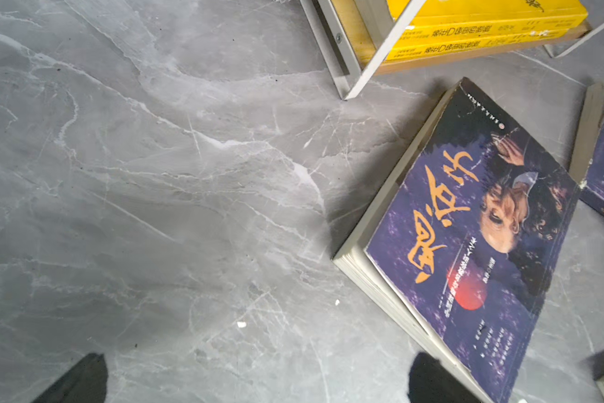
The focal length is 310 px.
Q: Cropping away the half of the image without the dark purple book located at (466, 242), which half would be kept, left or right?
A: right
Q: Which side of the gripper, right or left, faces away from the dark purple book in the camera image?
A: left
